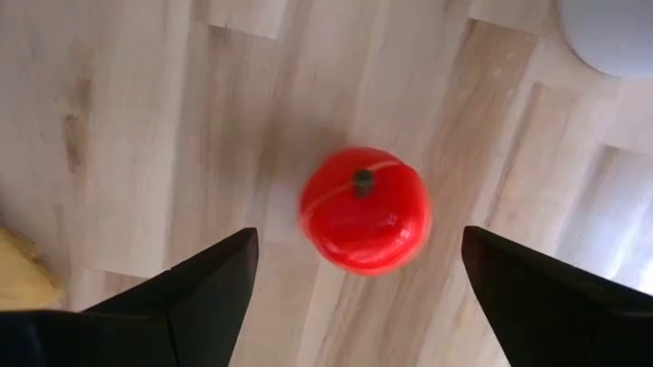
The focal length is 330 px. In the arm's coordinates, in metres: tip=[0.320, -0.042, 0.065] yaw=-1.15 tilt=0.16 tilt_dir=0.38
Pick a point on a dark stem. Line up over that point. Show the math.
Dark stem: at (362, 181)
Where the gripper would land: (358, 220)
Offset right in the picture ≈ 0.000 m
Offset up in the picture ≈ 0.015 m
Picture right, in the arm's axes = (cos(yaw), sin(yaw)) = (cos(-1.15), sin(-1.15)) = (0.408, -0.913)
Picture up, in the arm's axes = (-sin(yaw), cos(yaw)) = (0.913, 0.408)
Move = offset right × picture right + offset up × picture up = 0.000 × (0.408, -0.913) + 0.015 × (0.913, 0.408) = (0.014, 0.006) m
Goal = tip + move = (0.320, -0.042) + (0.014, 0.006) = (0.334, -0.036) m
Length of the move = √(0.014² + 0.006²) = 0.015 m
Lined up to begin with (within 0.02 m)? 0.015 < 0.02, so yes
